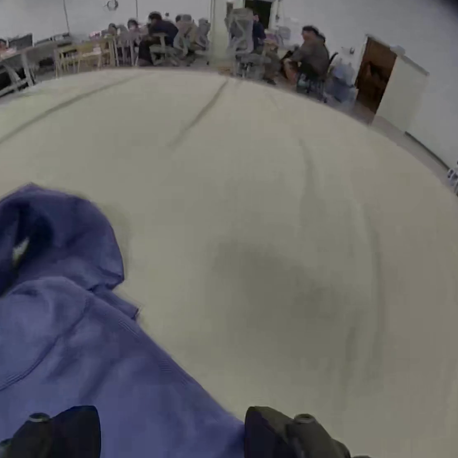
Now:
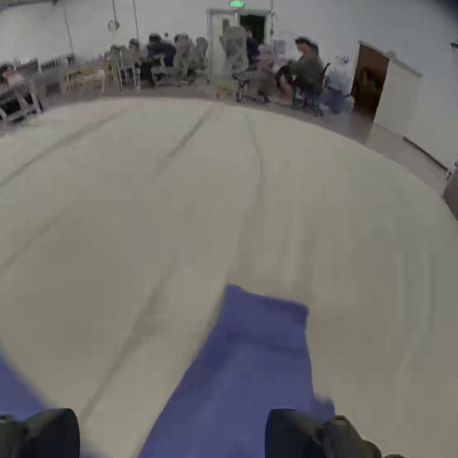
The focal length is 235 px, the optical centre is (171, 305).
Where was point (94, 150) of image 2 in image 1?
[96, 118]
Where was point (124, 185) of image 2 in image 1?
[139, 153]
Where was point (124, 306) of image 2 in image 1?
[163, 315]
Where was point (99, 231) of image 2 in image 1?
[113, 207]
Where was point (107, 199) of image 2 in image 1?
[120, 169]
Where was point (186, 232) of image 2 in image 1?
[232, 213]
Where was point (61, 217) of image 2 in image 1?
[58, 190]
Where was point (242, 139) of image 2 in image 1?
[266, 114]
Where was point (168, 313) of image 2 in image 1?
[228, 326]
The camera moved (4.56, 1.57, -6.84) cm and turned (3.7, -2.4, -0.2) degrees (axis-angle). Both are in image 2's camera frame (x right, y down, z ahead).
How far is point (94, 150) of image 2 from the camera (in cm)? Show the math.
In image 1: (96, 118)
Lens distortion: too large to triangulate
Estimated depth ~ 42.2 cm
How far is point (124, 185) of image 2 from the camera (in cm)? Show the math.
In image 1: (139, 153)
Lens distortion: too large to triangulate
Estimated depth ~ 33.1 cm
